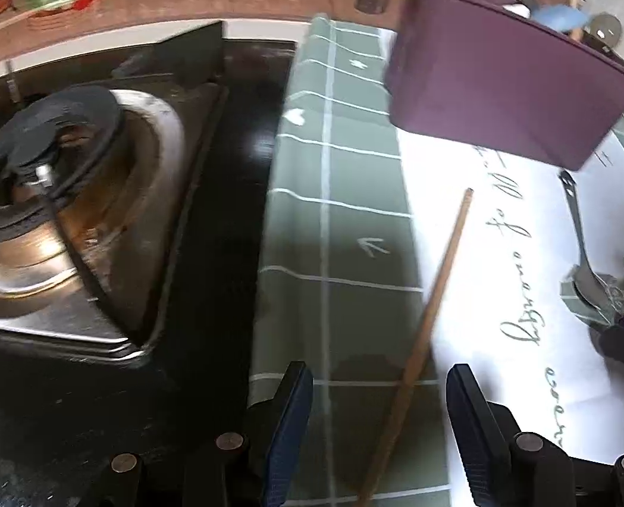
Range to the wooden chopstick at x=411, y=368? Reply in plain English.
Its depth is about 5.9 in.
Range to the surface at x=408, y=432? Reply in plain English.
Its depth is about 5.3 in.
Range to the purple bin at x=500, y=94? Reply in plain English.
Its depth is about 8.0 in.
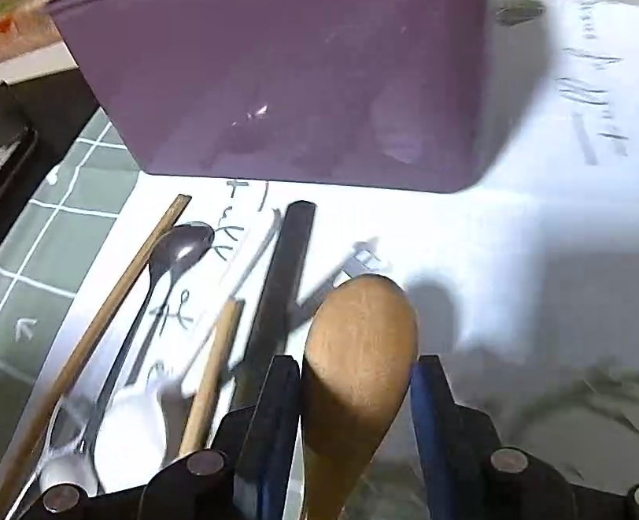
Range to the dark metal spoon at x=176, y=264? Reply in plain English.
Its depth is about 8.3 in.
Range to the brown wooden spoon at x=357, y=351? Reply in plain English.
Its depth is about 4.7 in.
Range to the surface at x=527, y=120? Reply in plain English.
Its depth is about 8.2 in.
